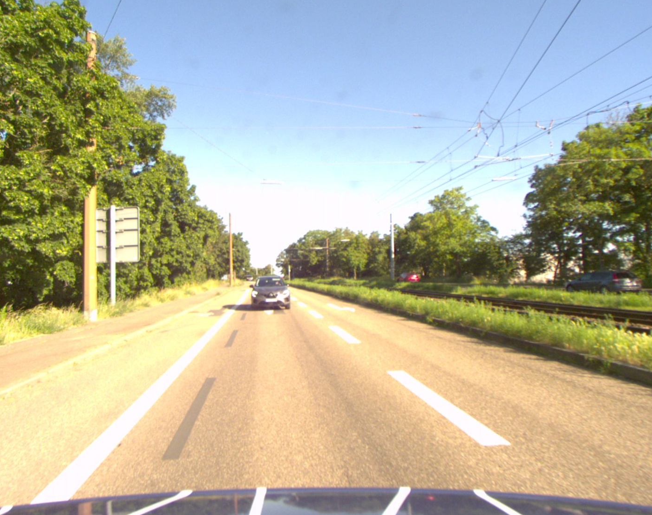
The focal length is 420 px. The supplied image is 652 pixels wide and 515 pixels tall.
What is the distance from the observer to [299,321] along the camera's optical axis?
14865 millimetres

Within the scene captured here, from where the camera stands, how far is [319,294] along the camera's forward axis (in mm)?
33270

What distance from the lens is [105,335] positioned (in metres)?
11.5

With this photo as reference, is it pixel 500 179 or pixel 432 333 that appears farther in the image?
pixel 500 179

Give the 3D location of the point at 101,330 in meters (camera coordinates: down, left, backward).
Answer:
(2.35, 7.25, -12.59)

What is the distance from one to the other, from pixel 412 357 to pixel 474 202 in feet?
186

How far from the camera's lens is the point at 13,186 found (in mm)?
10379

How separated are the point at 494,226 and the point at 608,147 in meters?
26.8

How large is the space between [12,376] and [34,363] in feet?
3.50

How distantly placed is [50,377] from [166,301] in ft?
64.4

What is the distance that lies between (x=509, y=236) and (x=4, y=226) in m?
55.7

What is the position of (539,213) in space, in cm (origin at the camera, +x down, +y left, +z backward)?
(-356, -1751, -3923)

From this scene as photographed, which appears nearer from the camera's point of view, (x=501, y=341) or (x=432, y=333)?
(x=501, y=341)

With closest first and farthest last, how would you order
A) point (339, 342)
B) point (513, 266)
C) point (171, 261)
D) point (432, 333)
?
point (339, 342) → point (432, 333) → point (171, 261) → point (513, 266)

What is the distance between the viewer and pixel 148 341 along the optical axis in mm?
10991

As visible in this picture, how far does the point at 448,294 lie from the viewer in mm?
29020

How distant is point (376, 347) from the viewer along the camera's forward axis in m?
9.53

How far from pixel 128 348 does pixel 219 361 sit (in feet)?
10.0

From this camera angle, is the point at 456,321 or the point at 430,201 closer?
the point at 456,321

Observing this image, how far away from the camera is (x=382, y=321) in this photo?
1421 centimetres

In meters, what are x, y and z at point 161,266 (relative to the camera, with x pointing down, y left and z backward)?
(0.70, 13.33, -32.26)

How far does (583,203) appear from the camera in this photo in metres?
35.2

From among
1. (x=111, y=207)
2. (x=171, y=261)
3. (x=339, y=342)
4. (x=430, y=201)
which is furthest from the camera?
(x=430, y=201)
